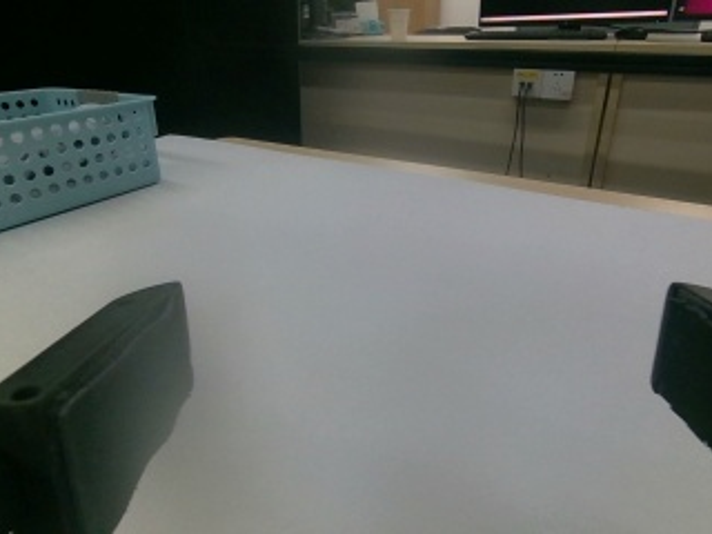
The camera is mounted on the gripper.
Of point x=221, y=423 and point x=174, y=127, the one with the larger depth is point x=174, y=127.
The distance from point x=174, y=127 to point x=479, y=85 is 87.7 cm.
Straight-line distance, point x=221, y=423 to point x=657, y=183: 146.2 cm.
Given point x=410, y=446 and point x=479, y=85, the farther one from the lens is point x=479, y=85.
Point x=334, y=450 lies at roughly 18.8 cm from the camera.
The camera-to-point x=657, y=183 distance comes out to 131.4 cm.
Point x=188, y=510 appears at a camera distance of 16.8 cm.
